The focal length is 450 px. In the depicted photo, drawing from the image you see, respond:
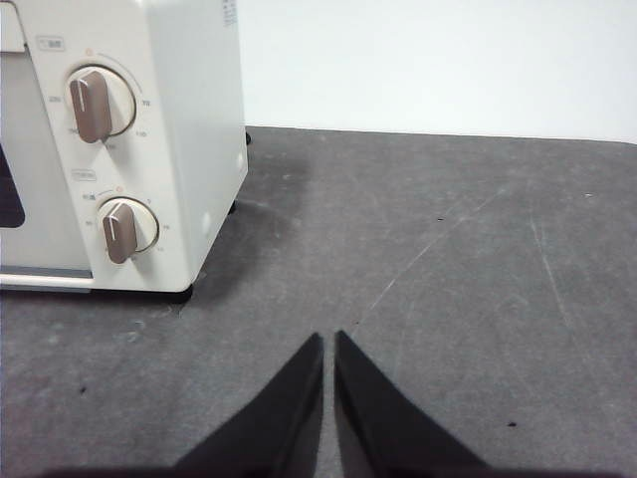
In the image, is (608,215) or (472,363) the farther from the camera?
(608,215)

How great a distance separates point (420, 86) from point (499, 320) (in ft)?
1.451

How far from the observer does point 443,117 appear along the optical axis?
2.277 ft

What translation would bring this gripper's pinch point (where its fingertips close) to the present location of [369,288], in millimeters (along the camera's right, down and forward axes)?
(34, 11, 238)

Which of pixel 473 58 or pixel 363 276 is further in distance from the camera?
pixel 473 58

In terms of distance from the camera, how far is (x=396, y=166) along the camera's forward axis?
0.594 meters

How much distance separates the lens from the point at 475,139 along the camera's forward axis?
27.59 inches

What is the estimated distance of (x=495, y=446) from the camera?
244 millimetres

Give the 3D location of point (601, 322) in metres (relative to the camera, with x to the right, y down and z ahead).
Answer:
(0.206, 0.063, 0.338)

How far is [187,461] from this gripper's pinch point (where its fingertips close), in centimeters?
6.0

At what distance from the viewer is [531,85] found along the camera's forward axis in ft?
2.171

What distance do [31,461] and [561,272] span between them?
1.314 feet

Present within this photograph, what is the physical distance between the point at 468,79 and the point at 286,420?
2.223 ft

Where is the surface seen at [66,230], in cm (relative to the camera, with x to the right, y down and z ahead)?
(-16.4, -0.4, 28.4)

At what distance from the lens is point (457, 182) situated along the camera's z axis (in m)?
0.556

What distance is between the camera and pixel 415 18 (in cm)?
62.4

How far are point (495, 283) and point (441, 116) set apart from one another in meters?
0.392

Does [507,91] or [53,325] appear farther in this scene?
[507,91]

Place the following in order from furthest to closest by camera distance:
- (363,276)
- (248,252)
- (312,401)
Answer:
(248,252) → (363,276) → (312,401)

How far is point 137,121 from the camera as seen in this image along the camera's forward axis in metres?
0.242

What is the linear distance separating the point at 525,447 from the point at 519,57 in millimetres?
569

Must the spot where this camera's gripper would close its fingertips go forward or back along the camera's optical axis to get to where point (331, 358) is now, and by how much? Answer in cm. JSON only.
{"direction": "forward", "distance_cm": 17.0}

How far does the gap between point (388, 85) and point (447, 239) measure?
332mm

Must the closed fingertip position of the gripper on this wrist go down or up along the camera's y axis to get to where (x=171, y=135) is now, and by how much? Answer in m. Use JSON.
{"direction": "up", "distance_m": 0.087}

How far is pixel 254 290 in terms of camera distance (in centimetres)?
35.2

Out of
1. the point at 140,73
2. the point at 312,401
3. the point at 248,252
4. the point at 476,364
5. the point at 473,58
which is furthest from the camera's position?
the point at 473,58

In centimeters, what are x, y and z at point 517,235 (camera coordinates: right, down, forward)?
(18.9, -0.2, 44.6)
